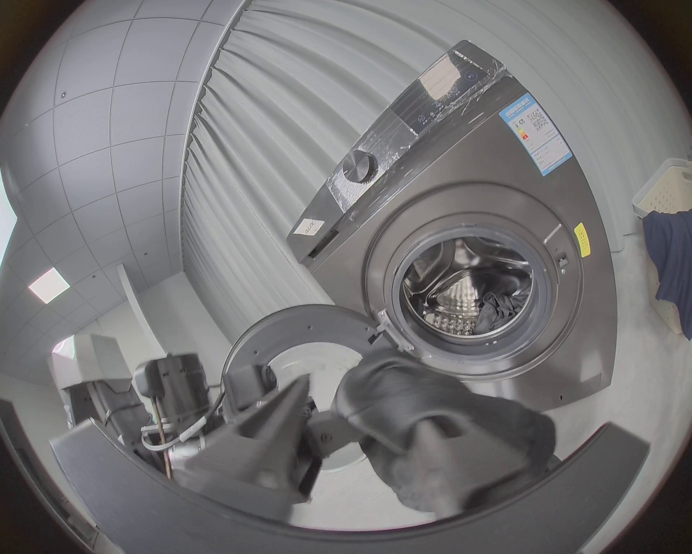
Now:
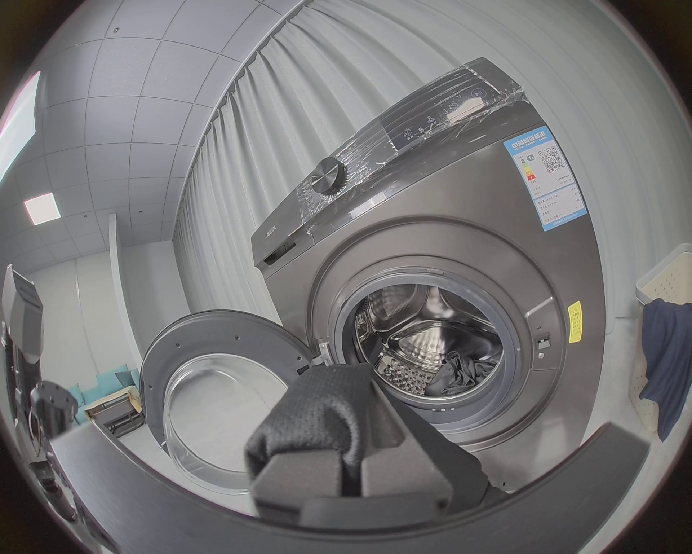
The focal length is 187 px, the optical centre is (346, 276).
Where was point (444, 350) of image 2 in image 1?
[478, 296]
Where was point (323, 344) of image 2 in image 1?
[382, 312]
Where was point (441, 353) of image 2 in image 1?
[476, 299]
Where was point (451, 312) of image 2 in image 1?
[477, 258]
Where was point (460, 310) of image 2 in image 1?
[485, 254]
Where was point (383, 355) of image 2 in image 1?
[426, 313]
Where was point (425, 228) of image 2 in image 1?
[452, 192]
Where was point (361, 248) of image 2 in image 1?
[402, 220]
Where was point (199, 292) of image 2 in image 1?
[225, 309]
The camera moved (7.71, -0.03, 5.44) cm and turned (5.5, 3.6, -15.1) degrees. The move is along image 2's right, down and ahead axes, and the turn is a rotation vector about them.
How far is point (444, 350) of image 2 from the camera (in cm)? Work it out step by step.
In image 1: (478, 296)
Lens distortion: too large to triangulate
Depth ~ 55.9 cm
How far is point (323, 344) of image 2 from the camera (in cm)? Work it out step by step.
In image 1: (382, 312)
Lens distortion: small
With the camera's turn undone = (382, 312) rotated by (-5.5, -3.6, 15.1) degrees = (358, 337)
Parallax in x = 358 - 323 = 35 px
Pixels from centre = 358 - 346 = 12 px
Depth = (focal length * move right - pixels from centre * move ahead) / parallax = (187 * 7.71 - 12 * 5.44) / 35 = (1441.77 - 65.28) / 35 = 1376.49 / 35 = 39.3 cm
